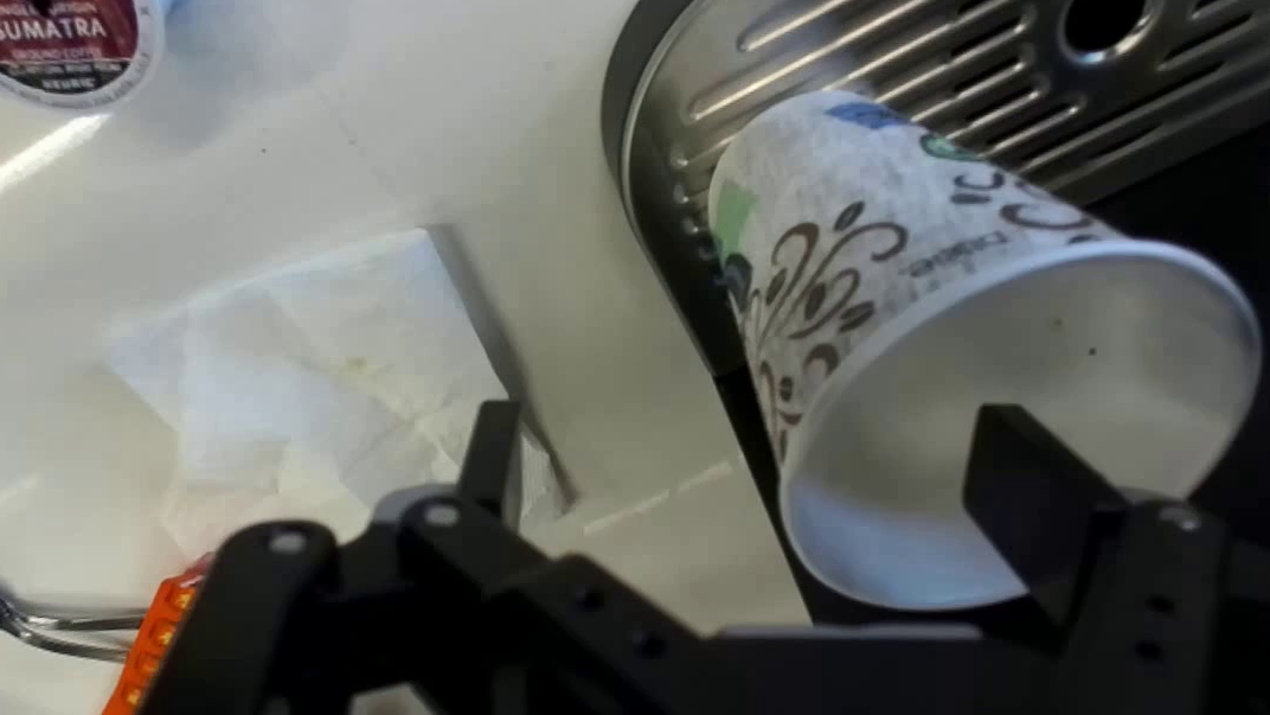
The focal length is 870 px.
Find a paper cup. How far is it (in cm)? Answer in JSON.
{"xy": [936, 294], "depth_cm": 14.4}
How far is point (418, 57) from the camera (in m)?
0.26
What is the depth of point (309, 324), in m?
0.30
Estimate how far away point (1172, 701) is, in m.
0.08
